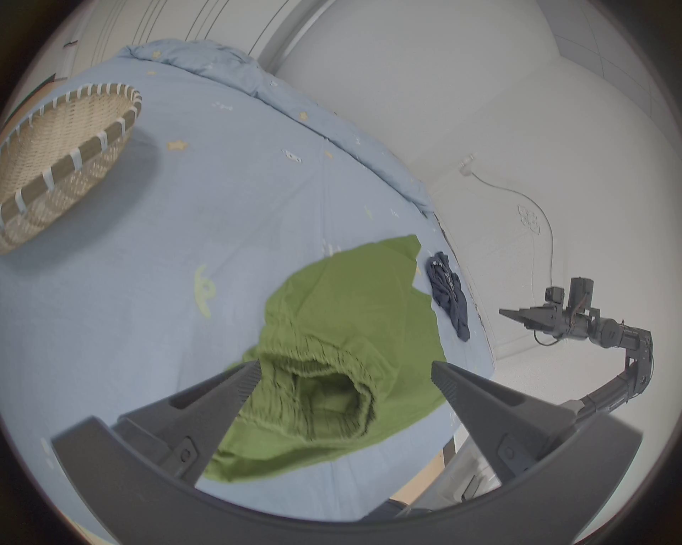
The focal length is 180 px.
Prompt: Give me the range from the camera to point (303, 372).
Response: Roughly 5.4 inches.

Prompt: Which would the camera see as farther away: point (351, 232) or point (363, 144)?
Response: Point (363, 144).

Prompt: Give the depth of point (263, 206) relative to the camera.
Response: Roughly 9.8 inches.

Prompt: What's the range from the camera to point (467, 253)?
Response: Roughly 42.1 inches.

